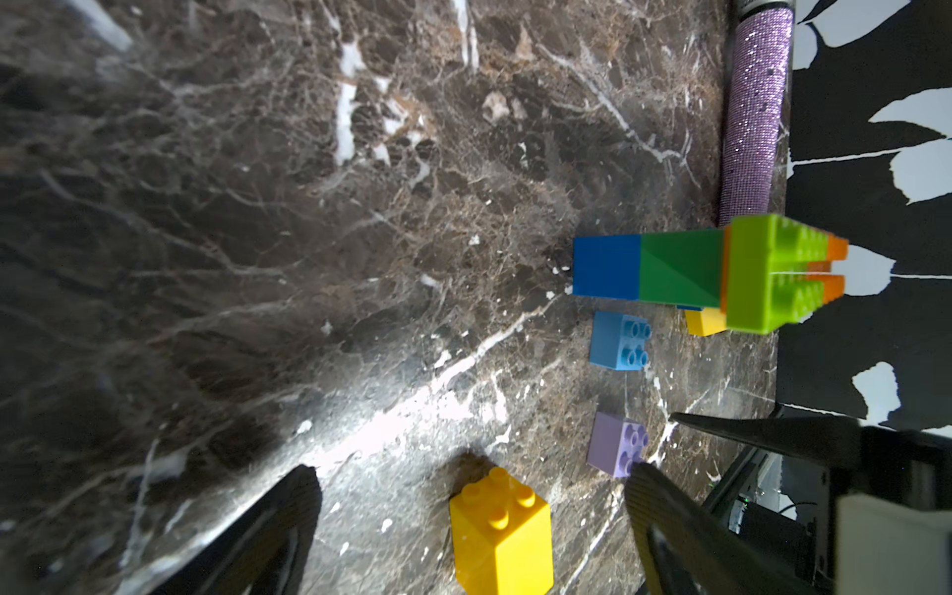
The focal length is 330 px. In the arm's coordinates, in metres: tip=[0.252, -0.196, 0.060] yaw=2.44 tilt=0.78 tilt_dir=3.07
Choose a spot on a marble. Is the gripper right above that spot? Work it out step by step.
Marble: pixel (302, 193)
Where the gripper would land: (393, 421)
Gap right in the picture ≈ -0.032 m
Gap up in the picture ≈ 0.079 m
Picture right, in the arm's axes = (cos(yaw), sin(yaw)) = (cos(2.44), sin(2.44)) = (-0.764, 0.645)
Picture up, in the arm's axes = (-sin(yaw), cos(yaw)) = (-0.645, -0.764)
Move = gap right × picture right + gap up × picture up = -0.032 × (-0.764, 0.645) + 0.079 × (-0.645, -0.764) = (-0.027, -0.081) m
Goal = tip + move = (0.252, -0.196) + (-0.027, -0.081) = (0.225, -0.277) m
Length of the move = √((-0.027)² + (-0.081)²) = 0.085 m
Lined up (within 0.02 m)? 0.085 ≥ 0.02, so no
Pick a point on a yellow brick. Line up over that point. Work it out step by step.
Yellow brick: pixel (500, 517)
Where the gripper would land: (393, 421)
Gap right in the picture ≈ 0.033 m
Gap up in the picture ≈ -0.038 m
Picture right, in the arm's axes = (cos(yaw), sin(yaw)) = (cos(2.44), sin(2.44)) = (-0.764, 0.645)
Picture up, in the arm's axes = (-sin(yaw), cos(yaw)) = (-0.645, -0.764)
Move = gap right × picture right + gap up × picture up = 0.033 × (-0.764, 0.645) + (-0.038) × (-0.645, -0.764) = (-0.001, 0.050) m
Goal = tip + move = (0.252, -0.196) + (-0.001, 0.050) = (0.251, -0.146) m
Length of the move = √((-0.001)² + 0.050²) = 0.050 m
Lined up before moving (within 0.02 m)? 0.050 ≥ 0.02, so no
